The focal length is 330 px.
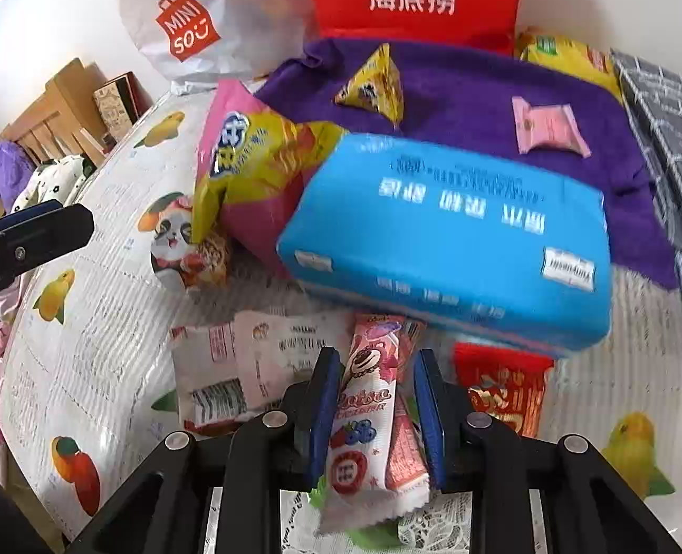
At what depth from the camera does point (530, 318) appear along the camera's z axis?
0.11 m

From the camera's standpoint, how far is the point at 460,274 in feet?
0.40

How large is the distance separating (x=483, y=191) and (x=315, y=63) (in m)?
0.26

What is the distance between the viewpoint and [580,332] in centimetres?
10.5

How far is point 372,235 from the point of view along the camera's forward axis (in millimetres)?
138

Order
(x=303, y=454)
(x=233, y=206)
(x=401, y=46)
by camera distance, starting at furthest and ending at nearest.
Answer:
(x=401, y=46) > (x=233, y=206) > (x=303, y=454)

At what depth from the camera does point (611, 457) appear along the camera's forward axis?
0.11 metres

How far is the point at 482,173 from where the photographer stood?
14.0cm

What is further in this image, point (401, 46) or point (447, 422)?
point (401, 46)

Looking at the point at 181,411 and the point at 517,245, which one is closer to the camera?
the point at 517,245

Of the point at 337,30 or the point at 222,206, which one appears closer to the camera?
the point at 222,206

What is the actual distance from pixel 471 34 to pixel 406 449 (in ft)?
1.19

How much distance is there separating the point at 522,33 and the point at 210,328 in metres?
0.47

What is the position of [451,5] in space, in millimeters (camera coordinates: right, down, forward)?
(102, -276, 228)

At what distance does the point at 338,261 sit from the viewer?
139 mm

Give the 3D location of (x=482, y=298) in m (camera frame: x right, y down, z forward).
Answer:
(0.056, 0.009, 0.119)

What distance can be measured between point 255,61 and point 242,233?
301mm

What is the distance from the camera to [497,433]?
6.6 cm

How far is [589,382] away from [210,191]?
231mm

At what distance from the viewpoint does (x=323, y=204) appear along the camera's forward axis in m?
0.15

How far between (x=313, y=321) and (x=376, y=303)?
0.112 ft

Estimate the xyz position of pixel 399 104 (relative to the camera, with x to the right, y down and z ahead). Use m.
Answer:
(0.046, -0.145, 0.241)

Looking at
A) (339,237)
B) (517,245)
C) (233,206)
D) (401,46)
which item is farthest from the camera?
(401,46)
